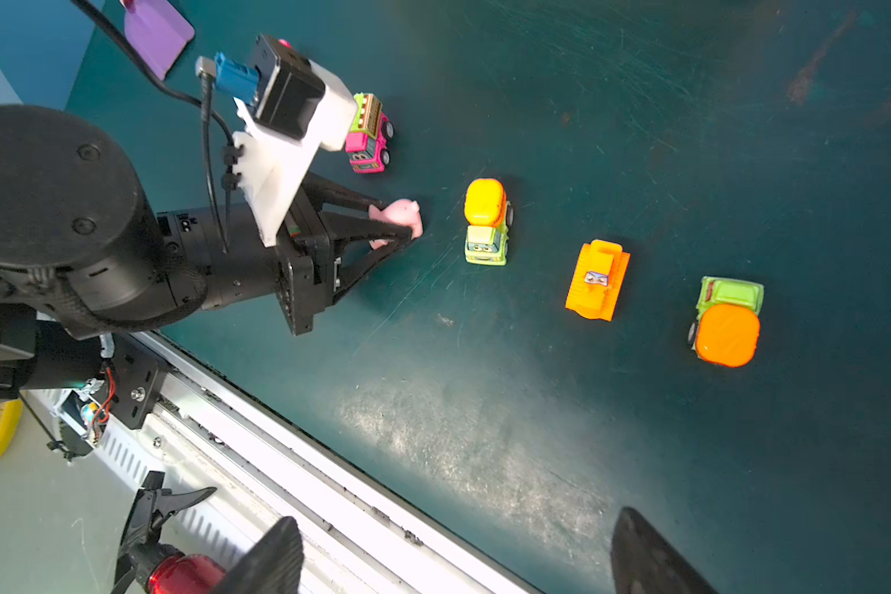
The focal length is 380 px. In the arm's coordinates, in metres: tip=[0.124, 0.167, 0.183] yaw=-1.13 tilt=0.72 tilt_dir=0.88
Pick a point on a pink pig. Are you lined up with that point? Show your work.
Pink pig: pixel (400, 215)
Going straight down, the gripper lands at: (534, 438)
Gap right in the picture ≈ -0.092 m
Gap up in the picture ≈ 0.152 m
Picture right, in the arm's axes = (cos(yaw), sin(yaw)) = (cos(-1.13), sin(-1.13)) = (0.427, -0.904)
Picture up, in the arm's axes = (-sin(yaw), cos(yaw)) = (0.904, 0.427)
Move = gap right × picture right + gap up × picture up = -0.092 × (0.427, -0.904) + 0.152 × (0.904, 0.427) = (0.098, 0.148) m
New position = tip + move = (0.124, 0.167) + (0.098, 0.148) = (0.222, 0.315) m
Distance to move = √(0.098² + 0.148²) = 0.178 m
Lined up (within 0.02 m)? 0.178 ≥ 0.02, so no
